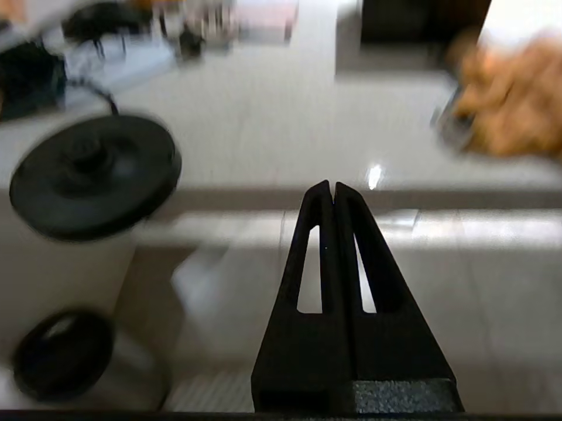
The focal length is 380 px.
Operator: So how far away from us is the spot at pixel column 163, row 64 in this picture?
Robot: Its depth is about 40.9 centimetres.
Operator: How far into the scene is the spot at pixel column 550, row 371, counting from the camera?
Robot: That's 90.3 centimetres.
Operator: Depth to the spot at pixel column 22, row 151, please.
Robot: Close to 32.0 centimetres.
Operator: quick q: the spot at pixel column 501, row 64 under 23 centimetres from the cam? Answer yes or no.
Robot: no
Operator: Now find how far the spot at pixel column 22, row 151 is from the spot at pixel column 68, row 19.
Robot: I'd say 22.0 centimetres.
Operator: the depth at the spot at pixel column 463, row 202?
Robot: I'd estimate 27.9 centimetres.
